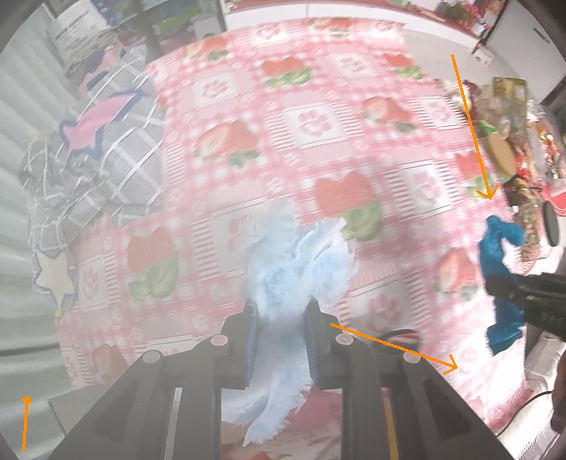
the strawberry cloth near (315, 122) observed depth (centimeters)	28.1
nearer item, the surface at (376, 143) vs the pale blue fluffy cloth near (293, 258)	pale blue fluffy cloth near (293, 258)
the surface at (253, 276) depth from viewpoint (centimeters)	10.0
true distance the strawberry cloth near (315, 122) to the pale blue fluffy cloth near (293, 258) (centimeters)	24.3
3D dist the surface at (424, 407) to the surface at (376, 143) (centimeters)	30.0
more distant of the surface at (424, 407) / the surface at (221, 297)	surface at (221, 297)
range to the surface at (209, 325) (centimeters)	22.1
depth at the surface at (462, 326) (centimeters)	20.9
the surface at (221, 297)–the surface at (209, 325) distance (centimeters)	3.6
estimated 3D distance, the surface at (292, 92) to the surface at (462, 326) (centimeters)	41.3
